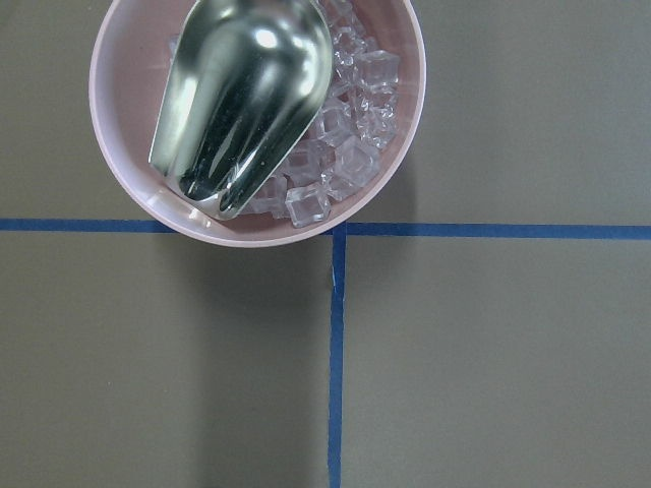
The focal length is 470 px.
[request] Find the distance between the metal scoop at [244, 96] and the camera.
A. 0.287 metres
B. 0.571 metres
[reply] A
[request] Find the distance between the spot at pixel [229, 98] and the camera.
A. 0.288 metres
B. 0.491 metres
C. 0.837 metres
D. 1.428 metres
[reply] A
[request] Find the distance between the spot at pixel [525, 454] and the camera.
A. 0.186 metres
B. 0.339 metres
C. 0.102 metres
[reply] B
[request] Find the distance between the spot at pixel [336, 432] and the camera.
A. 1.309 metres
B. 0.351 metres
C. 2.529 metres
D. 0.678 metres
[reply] B
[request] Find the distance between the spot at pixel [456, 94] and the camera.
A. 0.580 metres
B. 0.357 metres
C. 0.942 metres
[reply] B
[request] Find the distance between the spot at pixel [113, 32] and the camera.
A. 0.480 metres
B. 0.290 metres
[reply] B
